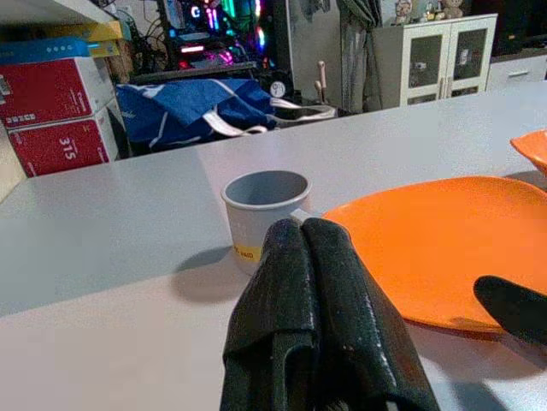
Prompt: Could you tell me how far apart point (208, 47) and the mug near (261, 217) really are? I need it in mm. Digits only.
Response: 1049

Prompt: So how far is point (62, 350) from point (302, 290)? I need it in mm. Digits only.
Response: 277

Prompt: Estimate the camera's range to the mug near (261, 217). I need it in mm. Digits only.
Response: 282

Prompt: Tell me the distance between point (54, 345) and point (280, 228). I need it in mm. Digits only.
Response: 272

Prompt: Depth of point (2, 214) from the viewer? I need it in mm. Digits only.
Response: 512

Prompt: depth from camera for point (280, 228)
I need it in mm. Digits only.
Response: 87

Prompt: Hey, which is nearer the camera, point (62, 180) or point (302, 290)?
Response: point (302, 290)

